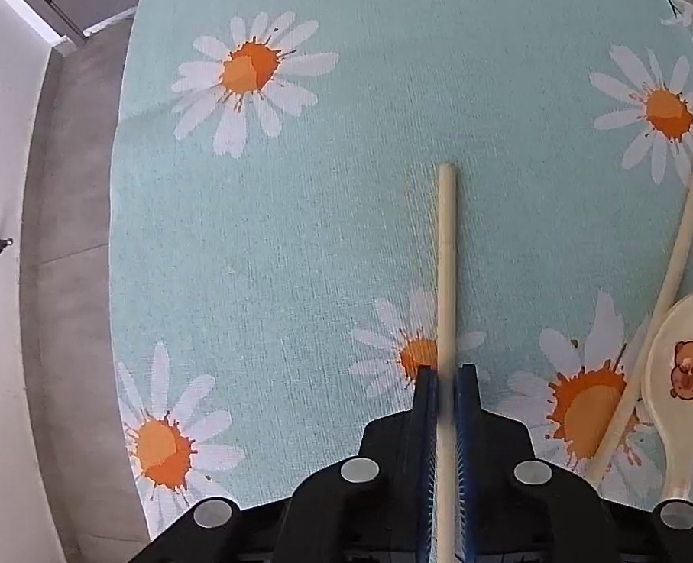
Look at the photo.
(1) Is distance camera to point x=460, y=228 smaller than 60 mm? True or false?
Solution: false
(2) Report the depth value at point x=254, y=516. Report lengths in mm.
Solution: 76 mm
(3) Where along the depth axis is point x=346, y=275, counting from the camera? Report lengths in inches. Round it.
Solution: 5 in
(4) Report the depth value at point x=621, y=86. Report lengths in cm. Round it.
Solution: 13 cm
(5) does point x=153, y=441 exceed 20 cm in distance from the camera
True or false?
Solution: false
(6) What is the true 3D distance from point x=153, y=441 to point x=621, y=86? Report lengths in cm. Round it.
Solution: 20 cm
